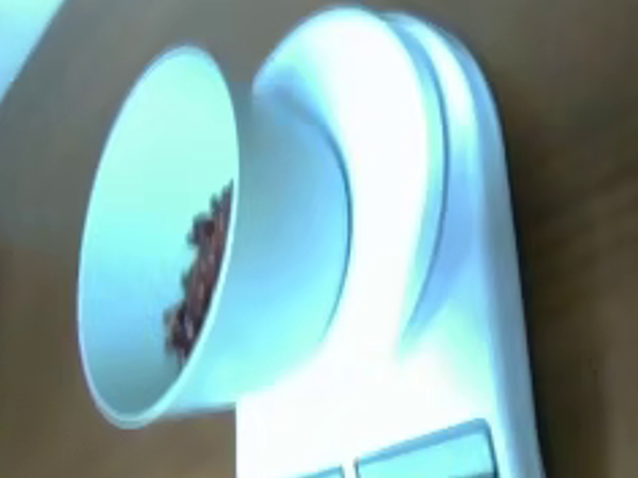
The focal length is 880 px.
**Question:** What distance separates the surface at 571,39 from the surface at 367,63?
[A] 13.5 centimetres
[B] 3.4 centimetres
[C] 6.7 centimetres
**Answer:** C

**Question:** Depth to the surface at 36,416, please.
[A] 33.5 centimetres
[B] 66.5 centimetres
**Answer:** B

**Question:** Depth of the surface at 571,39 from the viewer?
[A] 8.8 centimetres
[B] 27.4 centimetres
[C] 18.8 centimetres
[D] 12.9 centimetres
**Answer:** B

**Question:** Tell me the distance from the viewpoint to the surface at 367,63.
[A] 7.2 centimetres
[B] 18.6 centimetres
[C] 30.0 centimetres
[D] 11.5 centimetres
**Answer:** C

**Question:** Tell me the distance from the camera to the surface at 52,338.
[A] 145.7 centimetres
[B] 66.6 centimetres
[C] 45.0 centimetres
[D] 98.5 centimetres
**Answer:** B

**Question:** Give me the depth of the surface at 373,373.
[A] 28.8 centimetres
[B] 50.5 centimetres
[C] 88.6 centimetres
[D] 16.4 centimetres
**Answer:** A

